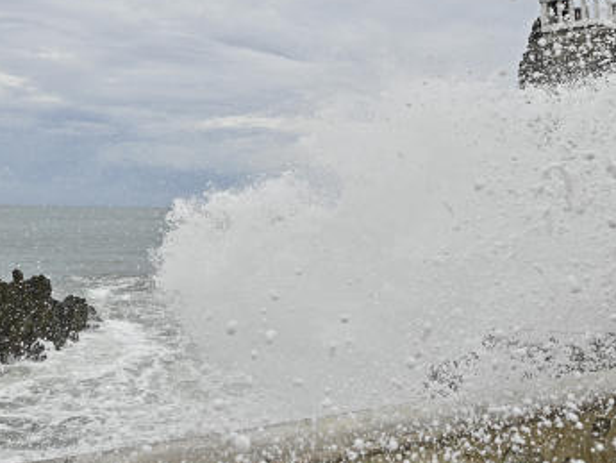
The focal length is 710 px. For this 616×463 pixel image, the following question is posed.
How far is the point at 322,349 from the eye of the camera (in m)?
14.1

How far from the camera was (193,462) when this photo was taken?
10.5 feet

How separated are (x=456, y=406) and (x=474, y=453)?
0.79ft

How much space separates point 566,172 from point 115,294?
1940 centimetres

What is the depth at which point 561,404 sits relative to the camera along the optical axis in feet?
13.8

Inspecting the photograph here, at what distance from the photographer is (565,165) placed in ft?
37.1

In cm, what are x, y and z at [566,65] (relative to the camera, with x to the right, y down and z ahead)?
(692, -458, 1897)

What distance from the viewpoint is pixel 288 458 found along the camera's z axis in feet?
11.0

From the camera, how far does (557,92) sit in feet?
56.1

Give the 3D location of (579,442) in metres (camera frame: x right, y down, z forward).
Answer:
(1.48, 1.10, 4.22)

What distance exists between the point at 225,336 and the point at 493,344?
7427 millimetres

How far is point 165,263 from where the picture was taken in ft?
107

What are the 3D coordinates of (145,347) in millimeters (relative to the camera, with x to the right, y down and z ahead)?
(-3685, 2441, 16516)

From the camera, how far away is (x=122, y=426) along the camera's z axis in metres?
10.4

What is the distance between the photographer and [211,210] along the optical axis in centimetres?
2478
